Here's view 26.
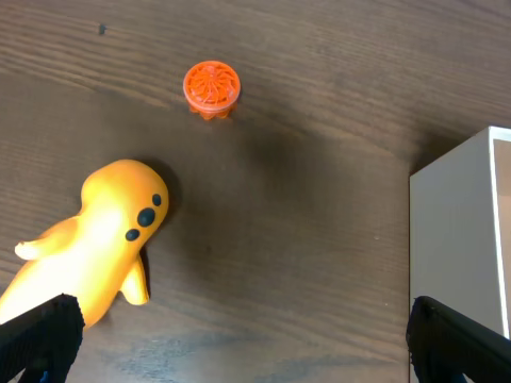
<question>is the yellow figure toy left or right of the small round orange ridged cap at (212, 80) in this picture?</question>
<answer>left</answer>
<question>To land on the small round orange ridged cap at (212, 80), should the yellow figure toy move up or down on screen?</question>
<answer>up</answer>
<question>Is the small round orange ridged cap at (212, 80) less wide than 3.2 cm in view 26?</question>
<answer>no</answer>
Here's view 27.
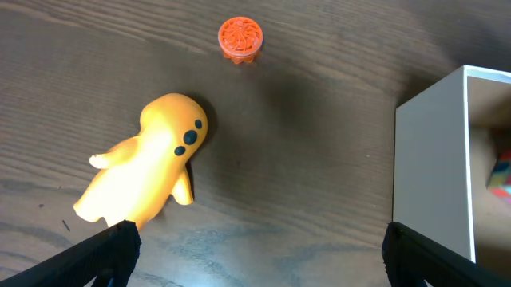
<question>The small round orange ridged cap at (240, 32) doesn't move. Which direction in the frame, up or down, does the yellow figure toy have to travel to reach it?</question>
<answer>up</answer>
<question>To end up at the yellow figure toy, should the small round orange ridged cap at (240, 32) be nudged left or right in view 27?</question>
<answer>left</answer>
